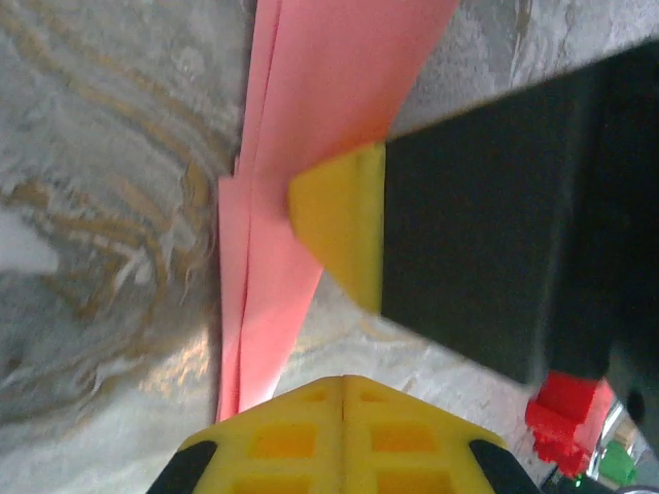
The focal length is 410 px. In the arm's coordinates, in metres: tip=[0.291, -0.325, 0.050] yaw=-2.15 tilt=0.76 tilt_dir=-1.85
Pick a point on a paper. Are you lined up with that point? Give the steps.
Paper: at (335, 69)
Where the gripper would land if it went straight down: (265, 349)
Error right in the picture ≈ 0.025 m
Error up in the picture ≈ 0.077 m
Picture right, in the arm's axes = (cos(yaw), sin(yaw)) = (cos(-2.15), sin(-2.15)) = (-0.547, -0.837)
Picture up, in the arm's axes = (-sin(yaw), cos(yaw)) = (0.837, -0.547)
Move = error right × picture right + error up × picture up = 0.025 × (-0.547, -0.837) + 0.077 × (0.837, -0.547) = (0.051, -0.063) m
Target = tip + move = (0.291, -0.325) + (0.051, -0.063) = (0.342, -0.388) m
Length of the move = √(0.051² + (-0.063)²) = 0.081 m
Lined up (within 0.02 m)? 0.081 ≥ 0.02, so no
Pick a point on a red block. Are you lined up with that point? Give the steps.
Red block: at (566, 416)
Where the gripper would land if it went straight down: (265, 349)
Error right in the picture ≈ 0.214 m
Error up in the picture ≈ -0.118 m
Picture right, in the arm's axes = (cos(yaw), sin(yaw)) = (cos(-2.15), sin(-2.15)) = (-0.547, -0.837)
Picture up, in the arm's axes = (-sin(yaw), cos(yaw)) = (0.837, -0.547)
Move = error right × picture right + error up × picture up = 0.214 × (-0.547, -0.837) + (-0.118) × (0.837, -0.547) = (-0.216, -0.115) m
Target = tip + move = (0.291, -0.325) + (-0.216, -0.115) = (0.075, -0.440) m
Length of the move = √((-0.216)² + (-0.115)²) = 0.245 m
Lined up (within 0.02 m)? 0.245 ≥ 0.02, so no
